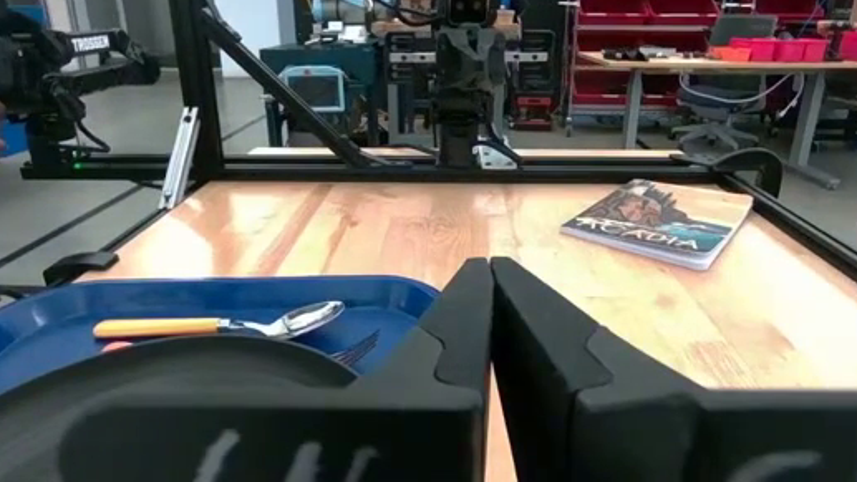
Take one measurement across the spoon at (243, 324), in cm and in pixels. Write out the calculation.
True span ≈ 17.4 cm
Endpoints: (99, 337), (335, 317)
Apparent span = √((335 − 99)² + (337 − 317)²) = 237 px
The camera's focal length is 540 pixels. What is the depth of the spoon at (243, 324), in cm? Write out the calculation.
Distance from the camera = focal length × true span ÷ apparent span = 540 × 17.4 ÷ 237 = 39.6 cm
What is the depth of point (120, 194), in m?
3.340
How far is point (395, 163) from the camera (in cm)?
75.9
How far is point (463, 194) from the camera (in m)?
0.705
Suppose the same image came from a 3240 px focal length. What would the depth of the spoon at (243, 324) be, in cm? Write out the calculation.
Distance from the camera = focal length × true span ÷ apparent span = 3240 × 17.4 ÷ 237 = 237.9 cm
